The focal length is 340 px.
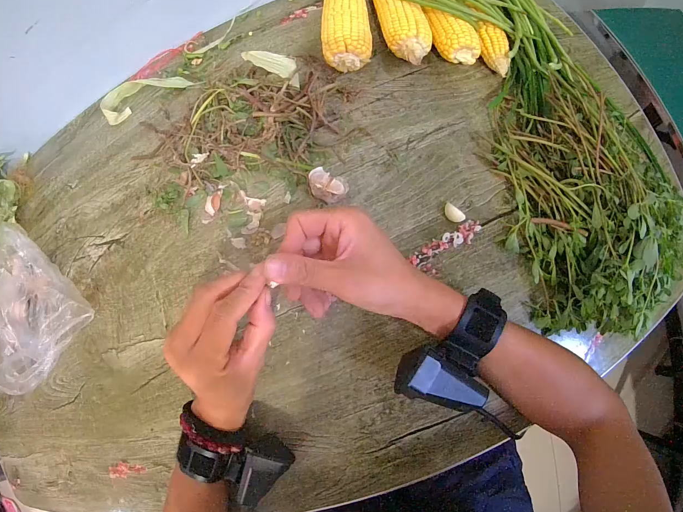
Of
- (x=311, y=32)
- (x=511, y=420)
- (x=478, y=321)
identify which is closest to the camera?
(x=478, y=321)

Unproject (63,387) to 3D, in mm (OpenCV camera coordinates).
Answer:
(-349, 178, 301)

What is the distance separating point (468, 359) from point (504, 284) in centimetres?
8.8

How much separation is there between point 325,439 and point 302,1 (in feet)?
1.717

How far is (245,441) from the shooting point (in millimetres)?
244

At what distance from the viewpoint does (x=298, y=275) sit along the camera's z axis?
0.741 feet

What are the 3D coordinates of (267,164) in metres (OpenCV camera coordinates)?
(-0.072, -0.091, 0.321)

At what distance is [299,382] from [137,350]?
179 millimetres

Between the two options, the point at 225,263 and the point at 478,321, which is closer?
the point at 478,321

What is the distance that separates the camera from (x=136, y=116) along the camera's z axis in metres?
0.359

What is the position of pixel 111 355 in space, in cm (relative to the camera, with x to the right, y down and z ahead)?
(-25.5, 11.7, 30.6)

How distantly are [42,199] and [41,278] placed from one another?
15.9cm

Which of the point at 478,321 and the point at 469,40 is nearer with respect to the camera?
the point at 478,321

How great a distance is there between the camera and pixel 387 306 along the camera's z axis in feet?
0.782

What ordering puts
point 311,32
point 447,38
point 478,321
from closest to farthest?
point 478,321, point 447,38, point 311,32

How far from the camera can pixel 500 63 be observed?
293 millimetres

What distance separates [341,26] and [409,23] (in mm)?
70

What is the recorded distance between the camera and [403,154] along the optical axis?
31.5cm

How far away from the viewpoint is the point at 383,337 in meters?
0.290

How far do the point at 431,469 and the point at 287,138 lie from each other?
350 millimetres

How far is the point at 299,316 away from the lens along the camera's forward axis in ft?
0.983

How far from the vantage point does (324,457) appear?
0.901ft

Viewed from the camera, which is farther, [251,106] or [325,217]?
[251,106]
